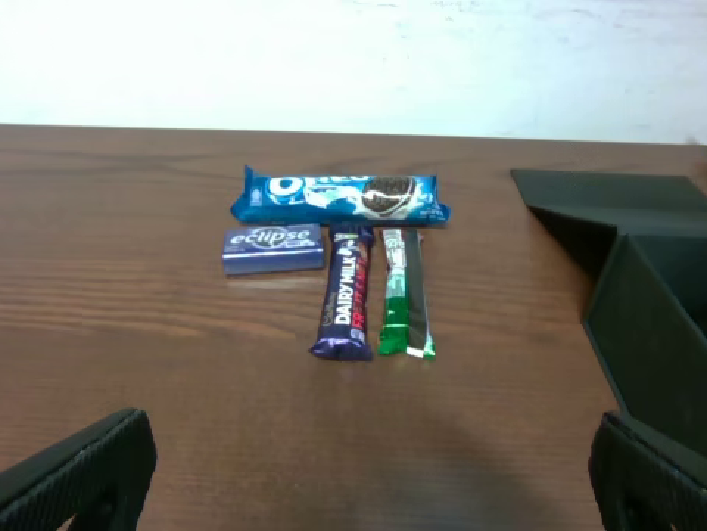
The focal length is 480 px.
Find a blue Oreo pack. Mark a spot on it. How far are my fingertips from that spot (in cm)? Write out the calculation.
Where the fingertips would meet: at (364, 436), depth ≈ 9.5 cm
Blue Oreo pack: at (370, 199), depth ≈ 40.9 cm
Ahead = object depth − fingertip depth = 40.9 − 9.5 = 31.4 cm
Right of the fingertips ≈ 0.2 cm
Down from the fingertips ≈ -9.1 cm
Total distance = √(ahead² + right² + down²) = √(31.4² + 0.2² + (-9.1)²) = 32.7 cm
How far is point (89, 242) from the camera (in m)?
0.414
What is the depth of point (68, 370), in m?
0.304
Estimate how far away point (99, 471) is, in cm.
7.8
